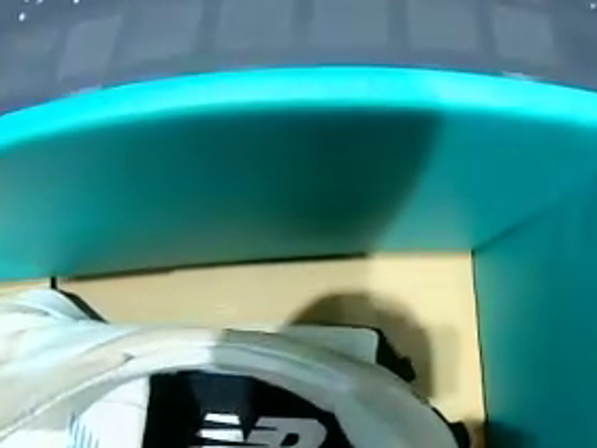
Of the point at (184, 86) and the point at (546, 24), the camera is farther from the point at (546, 24).
Seen from the camera, the point at (350, 240) lies at a depth of 0.178 m.
The point at (555, 417) lies at roughly 0.122 m from the camera.
In this image, the depth of the point at (442, 344) is roughly 0.195 m.
In camera coordinates, the point at (201, 90) has a depth of 0.082 m.
Seen from the camera, the point at (529, 176) lies at a depth of 0.108 m.
